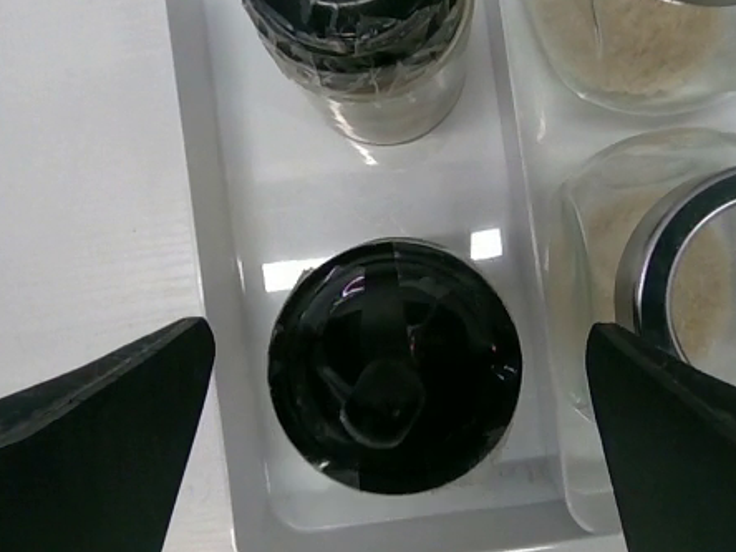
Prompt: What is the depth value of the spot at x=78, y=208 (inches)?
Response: Somewhere near 10.8 in.

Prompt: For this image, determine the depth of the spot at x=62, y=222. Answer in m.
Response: Somewhere near 0.275 m.

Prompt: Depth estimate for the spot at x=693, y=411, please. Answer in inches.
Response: 3.4 in.

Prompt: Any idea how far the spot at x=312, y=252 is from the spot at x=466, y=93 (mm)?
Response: It comes to 88 mm.

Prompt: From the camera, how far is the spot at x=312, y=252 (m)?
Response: Somewhere near 0.263 m.

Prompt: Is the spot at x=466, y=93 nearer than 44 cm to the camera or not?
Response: yes

